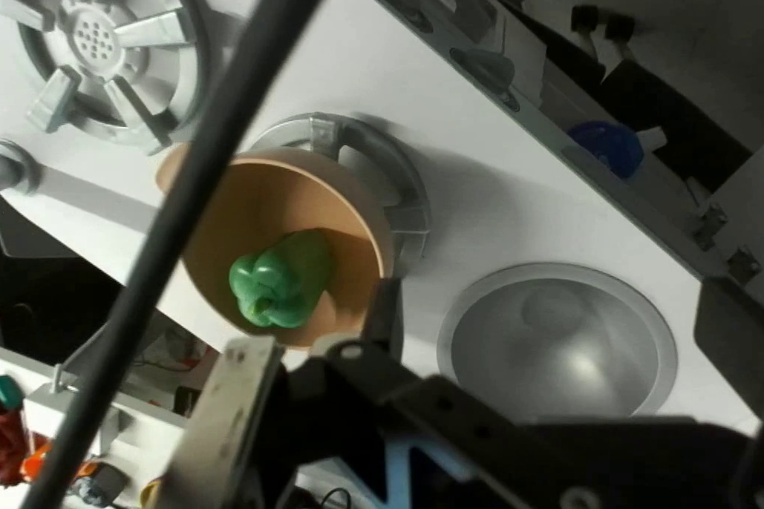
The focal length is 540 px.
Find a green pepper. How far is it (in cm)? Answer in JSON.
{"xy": [280, 279], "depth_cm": 28.6}
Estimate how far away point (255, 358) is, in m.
0.11
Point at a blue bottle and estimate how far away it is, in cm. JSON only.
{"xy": [607, 145], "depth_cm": 54.3}
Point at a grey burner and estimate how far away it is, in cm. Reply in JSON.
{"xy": [406, 218], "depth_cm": 32.8}
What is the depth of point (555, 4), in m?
1.13
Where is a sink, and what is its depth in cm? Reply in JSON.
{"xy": [667, 350], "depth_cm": 35.3}
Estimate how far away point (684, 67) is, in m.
1.13
